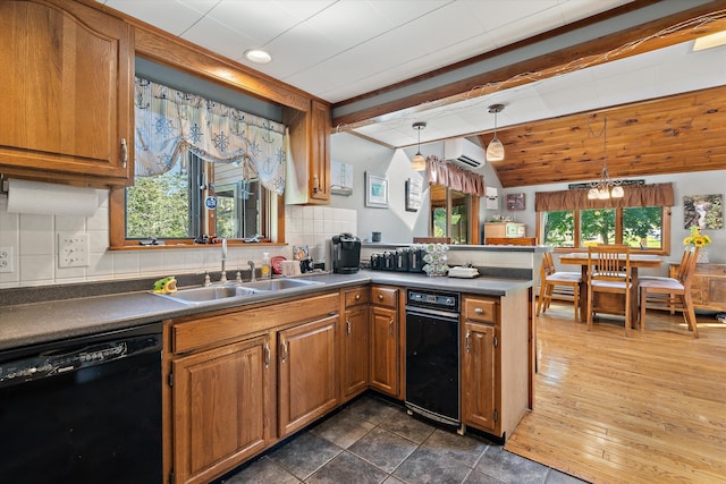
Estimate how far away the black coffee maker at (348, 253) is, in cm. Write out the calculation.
Edges: (345, 232), (345, 273)
Actual span ≈ 33.6 cm
Apparent span = 273 − 232 = 41 px
Focal length ≈ 350 px
Depth = focal length × actual span ÷ apparent span = 350 × 33.6 ÷ 41 = 286.8 cm
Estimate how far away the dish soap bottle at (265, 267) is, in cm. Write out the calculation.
Edges: (265, 252), (265, 278)
Actual span ≈ 19.6 cm
Apparent span = 278 − 252 = 26 px
Depth = focal length × actual span ÷ apparent span = 350 × 19.6 ÷ 26 = 263.8 cm
